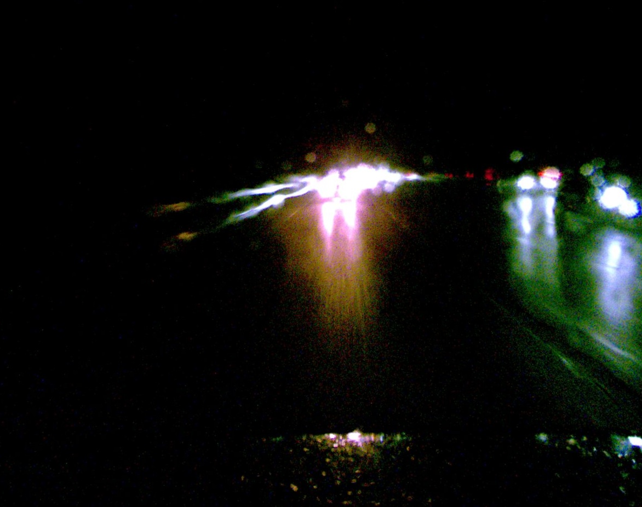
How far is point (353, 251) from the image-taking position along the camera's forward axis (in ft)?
35.1

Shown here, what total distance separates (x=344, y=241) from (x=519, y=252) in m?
4.07

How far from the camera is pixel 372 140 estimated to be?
3.27 m

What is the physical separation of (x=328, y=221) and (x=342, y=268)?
28.2ft

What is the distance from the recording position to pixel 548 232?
1242 cm

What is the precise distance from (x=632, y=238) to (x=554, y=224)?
307 centimetres

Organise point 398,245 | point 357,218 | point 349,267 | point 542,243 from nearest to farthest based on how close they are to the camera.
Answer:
point 349,267
point 542,243
point 398,245
point 357,218

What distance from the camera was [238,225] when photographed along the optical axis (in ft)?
55.7

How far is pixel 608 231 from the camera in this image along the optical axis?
12.1m

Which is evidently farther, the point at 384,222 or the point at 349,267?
the point at 384,222

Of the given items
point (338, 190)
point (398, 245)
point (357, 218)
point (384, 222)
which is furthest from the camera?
point (338, 190)

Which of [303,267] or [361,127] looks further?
[303,267]

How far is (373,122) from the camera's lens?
10.3 ft

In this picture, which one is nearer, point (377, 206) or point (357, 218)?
point (357, 218)

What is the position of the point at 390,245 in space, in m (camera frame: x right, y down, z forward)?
(1.58, -0.19, 11.40)

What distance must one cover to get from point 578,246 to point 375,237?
15.5 feet

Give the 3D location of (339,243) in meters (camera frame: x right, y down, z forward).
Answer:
(0.46, -0.24, 11.93)

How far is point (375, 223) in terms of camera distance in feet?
52.8

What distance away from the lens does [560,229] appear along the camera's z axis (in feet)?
42.4

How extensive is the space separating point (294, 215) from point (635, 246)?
500 inches

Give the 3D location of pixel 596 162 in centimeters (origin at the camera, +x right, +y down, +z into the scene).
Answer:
(155, -50, 269)

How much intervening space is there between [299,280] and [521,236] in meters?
6.61

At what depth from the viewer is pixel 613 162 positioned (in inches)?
92.1
